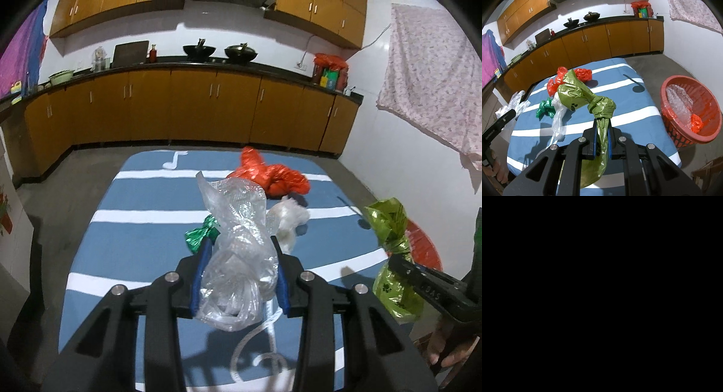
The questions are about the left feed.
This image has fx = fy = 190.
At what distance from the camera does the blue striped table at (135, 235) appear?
~24.4 centimetres
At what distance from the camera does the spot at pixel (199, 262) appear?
~8.8 centimetres
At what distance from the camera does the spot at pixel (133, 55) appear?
~128.6 centimetres
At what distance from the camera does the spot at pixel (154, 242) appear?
~24.2 centimetres
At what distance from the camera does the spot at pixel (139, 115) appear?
~133.5 centimetres
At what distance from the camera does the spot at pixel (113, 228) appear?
~24.4 centimetres
